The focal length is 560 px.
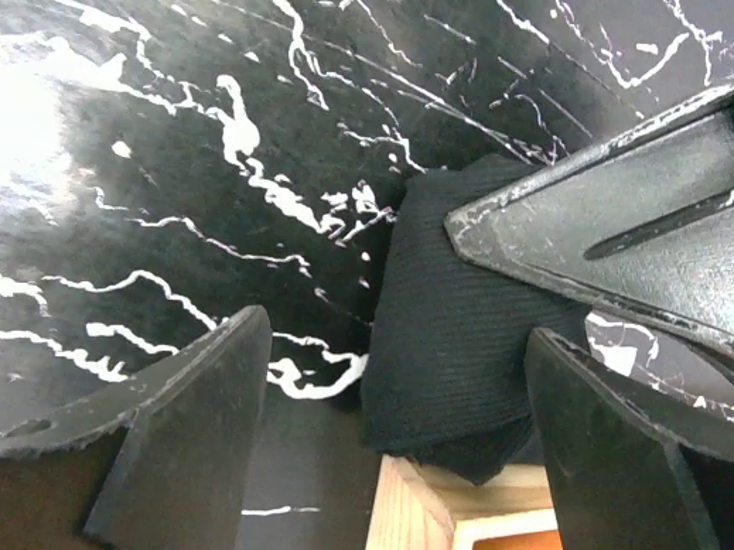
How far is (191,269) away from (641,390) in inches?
4.58

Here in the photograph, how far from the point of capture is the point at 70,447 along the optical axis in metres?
0.070

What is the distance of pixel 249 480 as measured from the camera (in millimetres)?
175

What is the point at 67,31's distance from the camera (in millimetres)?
134

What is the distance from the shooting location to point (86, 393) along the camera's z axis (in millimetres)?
152

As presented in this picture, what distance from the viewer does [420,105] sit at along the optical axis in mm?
171

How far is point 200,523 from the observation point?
10.5cm

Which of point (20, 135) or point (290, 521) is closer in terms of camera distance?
point (20, 135)

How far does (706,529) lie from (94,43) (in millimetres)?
155

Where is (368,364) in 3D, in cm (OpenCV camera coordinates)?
(0.1, 2.5, 15.6)

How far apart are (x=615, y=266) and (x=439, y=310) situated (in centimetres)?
4.5

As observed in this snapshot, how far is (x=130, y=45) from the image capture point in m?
0.139

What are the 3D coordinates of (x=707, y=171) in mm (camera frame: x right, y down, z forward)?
(78, -24, 122)

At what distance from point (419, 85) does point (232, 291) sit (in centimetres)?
8.4

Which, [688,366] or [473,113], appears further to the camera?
[688,366]

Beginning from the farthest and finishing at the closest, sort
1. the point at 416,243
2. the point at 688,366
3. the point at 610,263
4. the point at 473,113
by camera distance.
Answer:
the point at 688,366
the point at 473,113
the point at 416,243
the point at 610,263

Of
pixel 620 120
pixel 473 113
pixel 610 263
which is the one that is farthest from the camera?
pixel 620 120

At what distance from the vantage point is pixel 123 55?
0.456ft

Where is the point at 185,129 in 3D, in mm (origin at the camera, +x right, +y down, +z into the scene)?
(-48, -38, 148)

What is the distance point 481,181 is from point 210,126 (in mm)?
76

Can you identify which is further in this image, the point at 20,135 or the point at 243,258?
the point at 243,258

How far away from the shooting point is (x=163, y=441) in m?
0.089
